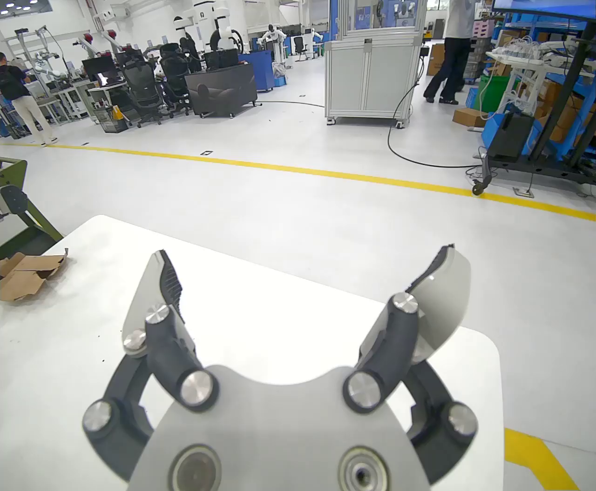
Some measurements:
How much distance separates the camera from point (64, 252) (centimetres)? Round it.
Looks like 55 cm.
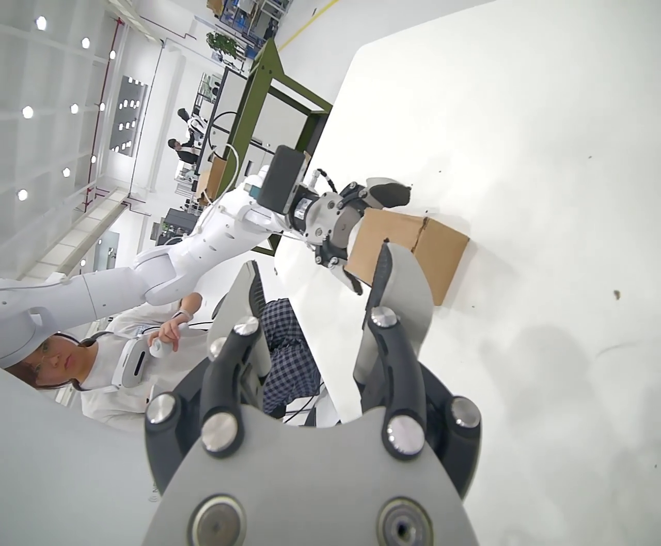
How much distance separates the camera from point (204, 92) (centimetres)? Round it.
Looks like 497 cm.
